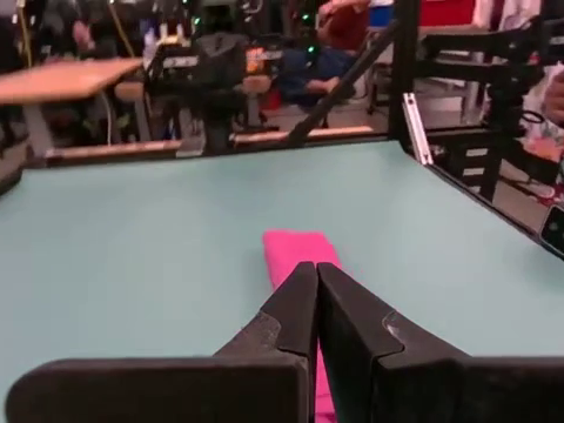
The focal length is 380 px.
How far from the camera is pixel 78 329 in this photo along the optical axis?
0.36 meters

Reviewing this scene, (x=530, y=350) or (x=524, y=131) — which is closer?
(x=530, y=350)

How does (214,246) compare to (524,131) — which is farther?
(524,131)

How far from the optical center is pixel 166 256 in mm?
465

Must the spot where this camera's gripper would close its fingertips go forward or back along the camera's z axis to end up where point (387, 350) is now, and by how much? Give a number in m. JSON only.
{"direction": "back", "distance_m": 0.050}

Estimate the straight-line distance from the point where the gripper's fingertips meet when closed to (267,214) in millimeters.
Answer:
444

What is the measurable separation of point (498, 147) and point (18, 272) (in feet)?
2.94

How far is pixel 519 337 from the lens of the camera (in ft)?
1.07

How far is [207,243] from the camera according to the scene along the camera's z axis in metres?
0.49

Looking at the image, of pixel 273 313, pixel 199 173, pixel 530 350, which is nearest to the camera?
pixel 273 313

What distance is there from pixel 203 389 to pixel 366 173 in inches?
26.09

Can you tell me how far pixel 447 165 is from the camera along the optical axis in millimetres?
820

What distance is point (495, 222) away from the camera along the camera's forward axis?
1.635ft

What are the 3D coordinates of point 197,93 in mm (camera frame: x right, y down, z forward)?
(-131, -183, 590)

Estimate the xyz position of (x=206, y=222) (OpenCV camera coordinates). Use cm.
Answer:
(-10.8, 1.6, 53.8)

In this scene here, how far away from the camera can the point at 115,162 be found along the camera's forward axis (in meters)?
0.79

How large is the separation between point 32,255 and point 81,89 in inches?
58.93

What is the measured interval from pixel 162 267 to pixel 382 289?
0.820 feet

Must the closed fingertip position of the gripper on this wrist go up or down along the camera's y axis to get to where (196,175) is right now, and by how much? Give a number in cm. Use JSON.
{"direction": "up", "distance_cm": 8.6}

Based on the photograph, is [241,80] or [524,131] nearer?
[241,80]

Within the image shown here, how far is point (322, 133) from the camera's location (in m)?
0.84

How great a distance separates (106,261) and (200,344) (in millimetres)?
194

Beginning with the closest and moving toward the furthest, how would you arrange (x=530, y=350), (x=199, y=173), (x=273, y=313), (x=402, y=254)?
(x=273, y=313) → (x=530, y=350) → (x=402, y=254) → (x=199, y=173)

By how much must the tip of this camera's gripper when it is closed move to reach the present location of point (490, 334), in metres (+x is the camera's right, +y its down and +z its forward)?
(0.173, 0.087, 0.221)

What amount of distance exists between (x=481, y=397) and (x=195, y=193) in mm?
618

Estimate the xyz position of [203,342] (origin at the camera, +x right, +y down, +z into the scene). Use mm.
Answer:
(-71, 119, 342)

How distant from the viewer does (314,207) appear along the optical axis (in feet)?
1.85
